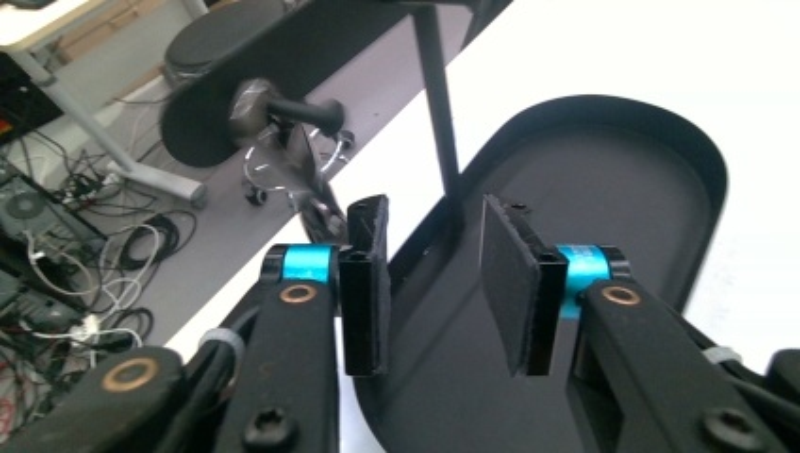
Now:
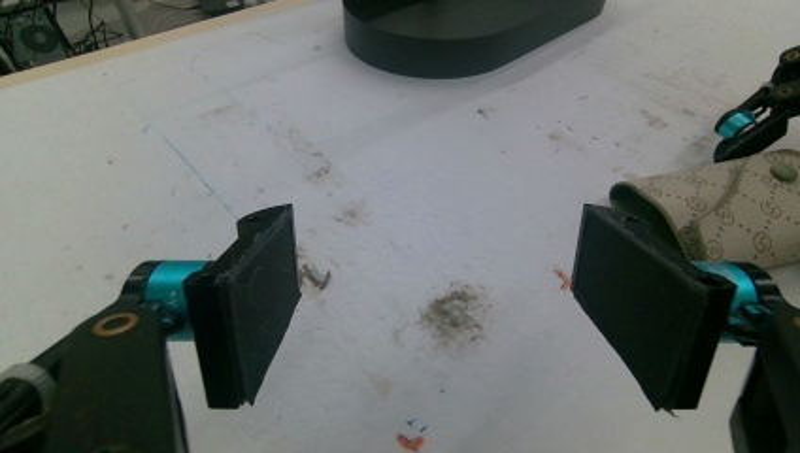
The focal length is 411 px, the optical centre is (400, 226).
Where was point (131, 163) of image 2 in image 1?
out of view
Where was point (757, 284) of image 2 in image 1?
on the gripper
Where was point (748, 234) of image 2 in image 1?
out of view
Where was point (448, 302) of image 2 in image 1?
out of view
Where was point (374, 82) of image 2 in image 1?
out of view
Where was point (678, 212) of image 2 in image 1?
out of view
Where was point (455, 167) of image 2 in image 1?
out of view
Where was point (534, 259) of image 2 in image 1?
out of view
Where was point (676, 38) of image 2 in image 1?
out of view
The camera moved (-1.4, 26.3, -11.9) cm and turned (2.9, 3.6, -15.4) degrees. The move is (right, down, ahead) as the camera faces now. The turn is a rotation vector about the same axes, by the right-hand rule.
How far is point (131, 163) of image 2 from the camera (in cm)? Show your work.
In image 1: out of view, so can't triangulate
Depth by eye ~ 23.7 cm
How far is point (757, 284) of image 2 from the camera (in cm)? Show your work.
In image 1: it moves with the camera, so can't triangulate
Depth by eye ~ 7.7 cm
